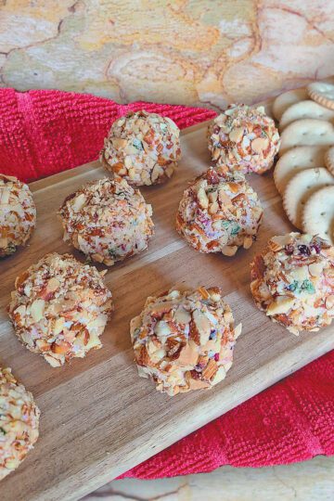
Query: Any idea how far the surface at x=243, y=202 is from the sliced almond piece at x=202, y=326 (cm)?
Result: approx 6.7cm
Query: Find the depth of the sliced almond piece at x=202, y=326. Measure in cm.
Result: Estimated at 31.2cm.
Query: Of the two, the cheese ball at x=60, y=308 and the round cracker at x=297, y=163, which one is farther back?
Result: I think the round cracker.
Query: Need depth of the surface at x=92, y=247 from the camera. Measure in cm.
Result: It's about 34.9cm away.
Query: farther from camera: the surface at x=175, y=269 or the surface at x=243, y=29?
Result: That would be the surface at x=243, y=29.
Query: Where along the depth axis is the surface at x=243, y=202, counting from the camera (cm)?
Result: 35.2cm.
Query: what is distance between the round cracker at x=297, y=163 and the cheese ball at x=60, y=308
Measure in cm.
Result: It comes to 14.7cm.
